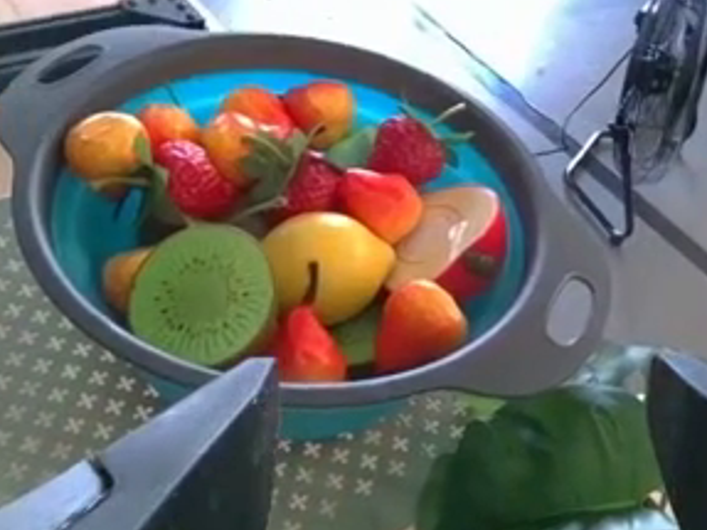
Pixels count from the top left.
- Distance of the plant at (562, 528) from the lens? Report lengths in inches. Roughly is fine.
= 10
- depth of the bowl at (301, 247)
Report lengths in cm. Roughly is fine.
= 29
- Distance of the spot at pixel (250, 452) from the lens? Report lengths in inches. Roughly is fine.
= 4
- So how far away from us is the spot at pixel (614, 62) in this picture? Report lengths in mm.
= 2513
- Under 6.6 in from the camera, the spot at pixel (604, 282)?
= no
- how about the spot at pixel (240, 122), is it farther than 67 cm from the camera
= no
